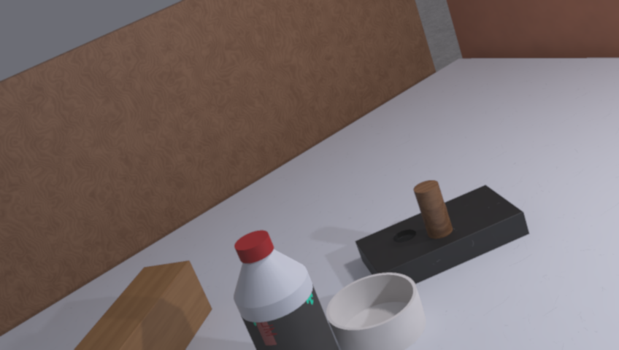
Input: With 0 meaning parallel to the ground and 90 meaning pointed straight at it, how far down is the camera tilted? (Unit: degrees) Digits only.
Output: 21
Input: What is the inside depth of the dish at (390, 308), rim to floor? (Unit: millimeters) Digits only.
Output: 31
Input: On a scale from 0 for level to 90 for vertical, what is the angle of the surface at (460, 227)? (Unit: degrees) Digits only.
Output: 0
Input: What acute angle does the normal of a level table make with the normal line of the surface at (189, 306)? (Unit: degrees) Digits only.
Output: 90
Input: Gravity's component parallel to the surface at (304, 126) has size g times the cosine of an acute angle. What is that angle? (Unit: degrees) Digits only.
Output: 0
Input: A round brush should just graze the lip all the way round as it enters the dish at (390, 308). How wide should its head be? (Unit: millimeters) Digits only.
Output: 79
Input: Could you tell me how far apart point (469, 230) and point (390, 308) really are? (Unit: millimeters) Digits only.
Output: 113
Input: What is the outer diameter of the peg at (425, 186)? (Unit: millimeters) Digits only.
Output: 26
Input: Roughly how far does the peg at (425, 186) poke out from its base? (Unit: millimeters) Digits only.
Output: 53
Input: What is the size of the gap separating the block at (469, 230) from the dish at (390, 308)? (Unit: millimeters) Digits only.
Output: 11
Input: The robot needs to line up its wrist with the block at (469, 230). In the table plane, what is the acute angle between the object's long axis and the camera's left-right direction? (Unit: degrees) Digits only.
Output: 13
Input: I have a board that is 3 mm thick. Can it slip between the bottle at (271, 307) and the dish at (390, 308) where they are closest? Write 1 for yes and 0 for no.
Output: 1
